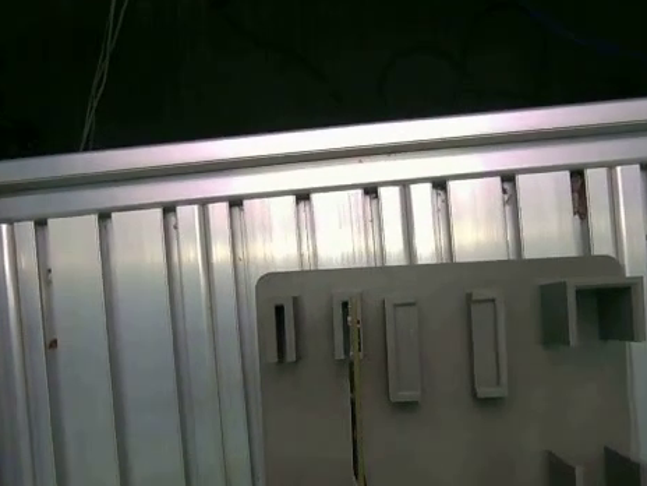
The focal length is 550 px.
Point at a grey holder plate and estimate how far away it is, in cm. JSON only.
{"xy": [498, 404], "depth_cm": 31.0}
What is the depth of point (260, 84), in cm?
115.8
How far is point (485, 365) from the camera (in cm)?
30.2
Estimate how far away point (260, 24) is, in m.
1.161
